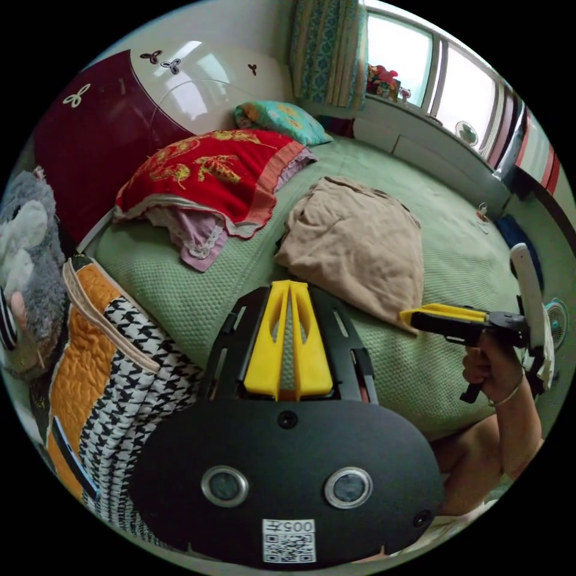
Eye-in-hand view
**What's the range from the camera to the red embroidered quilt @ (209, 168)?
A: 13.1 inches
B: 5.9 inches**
A

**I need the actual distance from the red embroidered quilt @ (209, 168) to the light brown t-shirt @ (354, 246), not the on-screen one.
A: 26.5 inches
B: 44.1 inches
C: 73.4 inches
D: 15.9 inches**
D

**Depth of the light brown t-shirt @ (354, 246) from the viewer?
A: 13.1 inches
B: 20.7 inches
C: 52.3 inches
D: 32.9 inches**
A

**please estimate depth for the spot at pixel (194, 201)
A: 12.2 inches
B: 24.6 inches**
A

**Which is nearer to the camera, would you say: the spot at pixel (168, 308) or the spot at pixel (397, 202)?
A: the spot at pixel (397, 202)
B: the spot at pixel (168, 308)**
B

